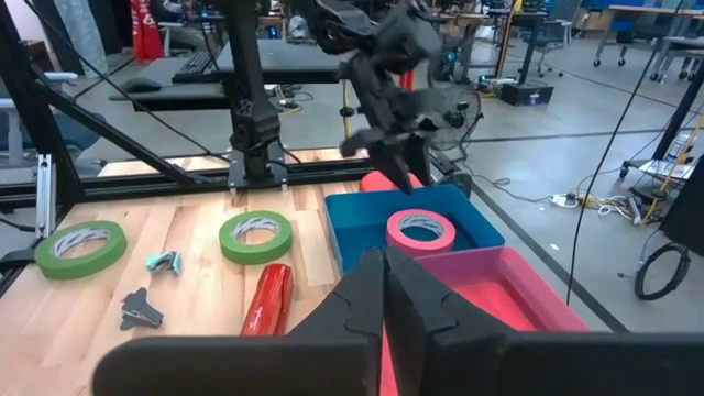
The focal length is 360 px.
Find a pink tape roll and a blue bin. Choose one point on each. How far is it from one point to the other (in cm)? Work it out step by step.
Pink tape roll: at (414, 218), depth ≈ 65.3 cm
Blue bin: at (360, 210), depth ≈ 65.5 cm
Offset in the image plane ≈ 9.9 cm
Depth offset = 65.5 − 65.3 = 0.2 cm
Distance = √(offset in the image plane² + depth offset²) = √(9.9² + 0.2²) = 9.9 cm
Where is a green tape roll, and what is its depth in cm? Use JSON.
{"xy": [59, 268], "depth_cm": 51.9}
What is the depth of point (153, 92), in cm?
113.1
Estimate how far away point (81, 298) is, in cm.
49.8
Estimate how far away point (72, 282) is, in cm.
52.4
